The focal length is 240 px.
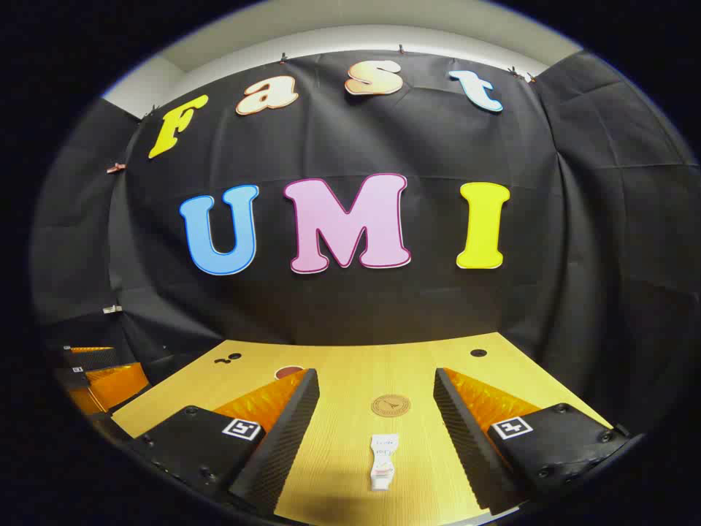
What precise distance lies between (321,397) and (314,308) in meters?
0.329

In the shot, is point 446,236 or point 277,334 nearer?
point 446,236

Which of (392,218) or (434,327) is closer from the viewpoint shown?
(392,218)

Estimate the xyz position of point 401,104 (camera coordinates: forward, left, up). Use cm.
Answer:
(57.4, -14.4, 56.9)

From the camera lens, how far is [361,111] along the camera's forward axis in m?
0.592

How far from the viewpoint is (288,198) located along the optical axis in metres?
0.647

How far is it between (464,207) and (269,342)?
86.6cm

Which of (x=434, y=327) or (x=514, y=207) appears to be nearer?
(x=514, y=207)

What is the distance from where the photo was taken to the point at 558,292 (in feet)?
1.944

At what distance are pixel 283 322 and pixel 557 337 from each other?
3.266 ft

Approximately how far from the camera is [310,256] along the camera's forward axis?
2.238ft

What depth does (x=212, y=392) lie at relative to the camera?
486mm

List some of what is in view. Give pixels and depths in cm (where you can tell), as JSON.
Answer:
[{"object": "round brown coaster", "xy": [391, 405], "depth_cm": 43.6}, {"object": "white toothpaste tube", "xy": [382, 461]}]

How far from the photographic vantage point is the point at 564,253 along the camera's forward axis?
57.2cm

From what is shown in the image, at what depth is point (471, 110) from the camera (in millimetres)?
558

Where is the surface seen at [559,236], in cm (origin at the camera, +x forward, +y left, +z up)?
(58.6, -73.2, 11.8)

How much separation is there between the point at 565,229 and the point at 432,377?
2.404 ft

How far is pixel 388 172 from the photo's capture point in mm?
623
